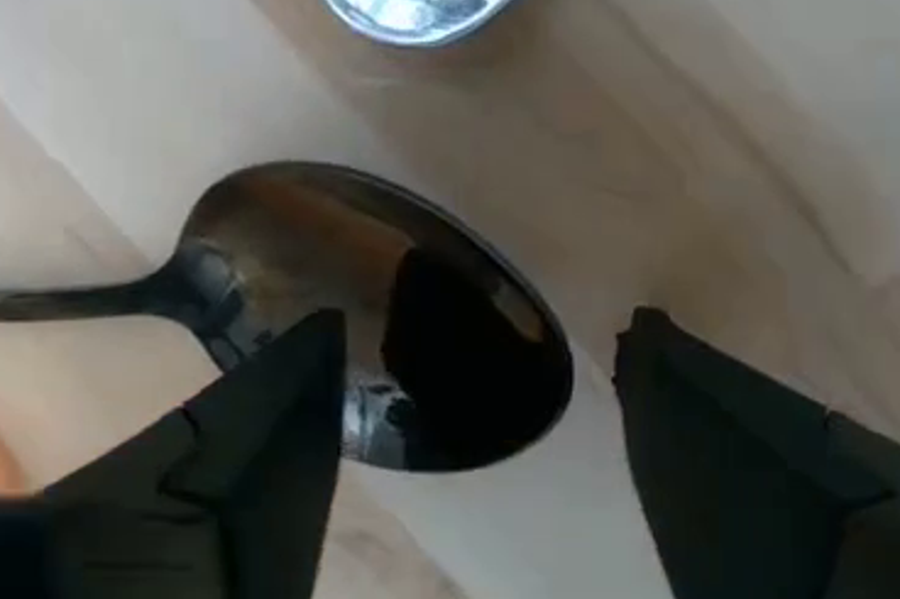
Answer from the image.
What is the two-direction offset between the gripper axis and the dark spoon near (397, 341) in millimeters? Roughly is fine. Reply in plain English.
Translate 12 millimeters to the left and 3 millimeters up.
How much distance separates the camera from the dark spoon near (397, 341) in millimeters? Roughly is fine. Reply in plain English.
It's about 105 millimeters away.
